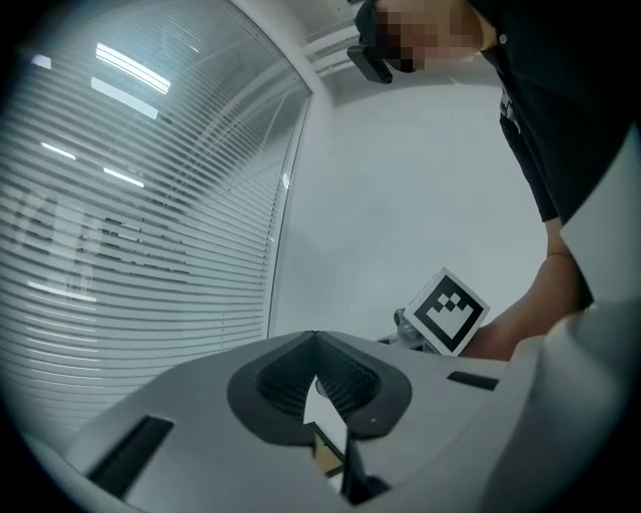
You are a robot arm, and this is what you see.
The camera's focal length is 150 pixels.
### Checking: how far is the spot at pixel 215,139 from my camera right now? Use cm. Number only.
33

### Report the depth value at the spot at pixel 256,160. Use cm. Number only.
48

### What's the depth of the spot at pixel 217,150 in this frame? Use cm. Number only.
35

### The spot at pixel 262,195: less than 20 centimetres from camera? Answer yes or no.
no

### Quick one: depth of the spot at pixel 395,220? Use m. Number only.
0.55

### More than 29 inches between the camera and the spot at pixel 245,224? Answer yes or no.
no

